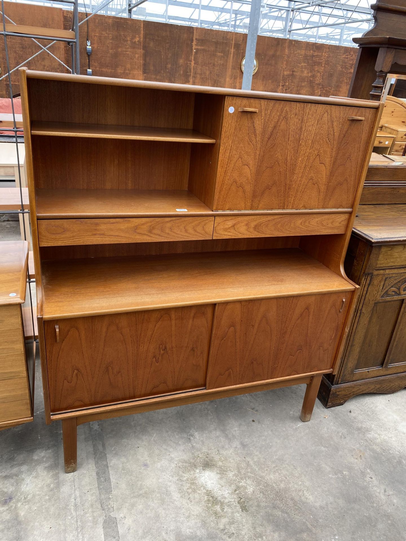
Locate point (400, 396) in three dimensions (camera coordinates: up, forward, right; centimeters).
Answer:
(-78, 250, 122)

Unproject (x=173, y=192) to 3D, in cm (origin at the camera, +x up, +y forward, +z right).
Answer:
(37, 195, -14)

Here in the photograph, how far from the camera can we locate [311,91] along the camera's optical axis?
8.61 meters

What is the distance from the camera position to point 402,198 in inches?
96.9

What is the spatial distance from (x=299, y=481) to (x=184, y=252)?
4.03 ft

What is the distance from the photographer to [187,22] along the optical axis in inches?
432

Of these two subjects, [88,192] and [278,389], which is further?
[278,389]

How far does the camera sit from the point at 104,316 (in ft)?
5.11

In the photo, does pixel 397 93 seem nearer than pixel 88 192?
No

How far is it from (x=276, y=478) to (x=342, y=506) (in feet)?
0.98

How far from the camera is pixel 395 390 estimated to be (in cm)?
249

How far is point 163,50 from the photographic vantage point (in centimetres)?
704

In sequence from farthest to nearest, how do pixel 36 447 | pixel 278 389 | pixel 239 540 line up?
1. pixel 278 389
2. pixel 36 447
3. pixel 239 540

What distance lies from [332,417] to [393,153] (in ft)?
14.3

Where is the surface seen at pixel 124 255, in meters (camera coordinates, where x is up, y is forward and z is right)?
(0.07, 2.02, -0.39)

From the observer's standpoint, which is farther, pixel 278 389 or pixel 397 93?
pixel 397 93

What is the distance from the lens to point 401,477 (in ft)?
6.40

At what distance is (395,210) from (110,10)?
935 centimetres

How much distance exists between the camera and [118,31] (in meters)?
6.62

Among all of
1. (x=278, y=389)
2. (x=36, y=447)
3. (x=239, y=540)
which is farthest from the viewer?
(x=278, y=389)

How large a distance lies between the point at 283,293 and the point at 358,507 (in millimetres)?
995

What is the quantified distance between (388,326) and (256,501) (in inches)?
46.2

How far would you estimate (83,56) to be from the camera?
6.54 metres
